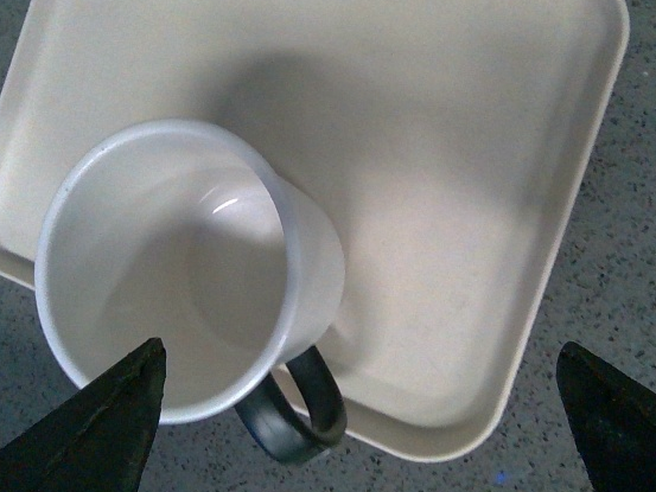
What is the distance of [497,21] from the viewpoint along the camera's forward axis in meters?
0.214

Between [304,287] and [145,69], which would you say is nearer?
[304,287]

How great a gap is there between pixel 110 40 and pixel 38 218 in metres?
0.110

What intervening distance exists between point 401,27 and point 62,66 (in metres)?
0.198

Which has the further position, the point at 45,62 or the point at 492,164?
the point at 45,62

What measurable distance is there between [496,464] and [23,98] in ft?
1.045

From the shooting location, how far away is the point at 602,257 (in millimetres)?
192

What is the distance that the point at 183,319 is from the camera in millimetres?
219

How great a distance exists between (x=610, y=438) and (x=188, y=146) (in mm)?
143

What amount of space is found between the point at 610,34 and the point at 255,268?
0.185 metres

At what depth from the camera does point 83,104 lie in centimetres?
26.7

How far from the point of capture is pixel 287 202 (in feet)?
0.444

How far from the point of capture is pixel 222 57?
0.812 ft

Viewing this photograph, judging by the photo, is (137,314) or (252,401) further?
(137,314)

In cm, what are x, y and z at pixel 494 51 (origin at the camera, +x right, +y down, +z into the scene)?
(7.5, -8.8, 21.3)

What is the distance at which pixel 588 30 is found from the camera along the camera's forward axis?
20.2 cm

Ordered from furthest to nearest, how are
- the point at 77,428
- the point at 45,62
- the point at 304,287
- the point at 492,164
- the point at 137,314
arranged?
1. the point at 45,62
2. the point at 492,164
3. the point at 137,314
4. the point at 304,287
5. the point at 77,428

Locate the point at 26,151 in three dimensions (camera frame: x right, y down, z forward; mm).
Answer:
(-178, -56, 275)

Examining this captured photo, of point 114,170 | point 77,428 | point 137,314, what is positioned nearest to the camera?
point 77,428

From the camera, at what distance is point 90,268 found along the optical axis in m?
0.165

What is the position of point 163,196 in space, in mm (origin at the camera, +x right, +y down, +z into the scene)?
(-66, -20, 189)

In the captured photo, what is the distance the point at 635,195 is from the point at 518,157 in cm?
4.8

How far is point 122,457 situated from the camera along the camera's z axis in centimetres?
8.1
